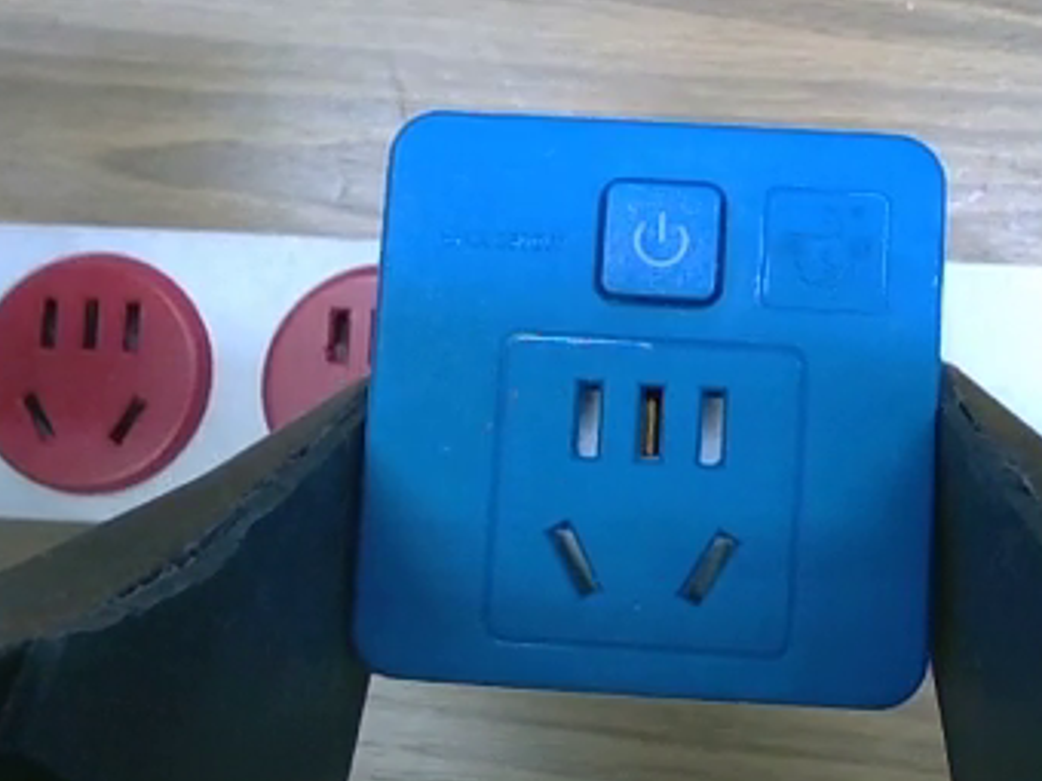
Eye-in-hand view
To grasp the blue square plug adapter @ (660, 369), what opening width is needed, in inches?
~2.2 in.

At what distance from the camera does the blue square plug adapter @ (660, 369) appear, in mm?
~123 mm.

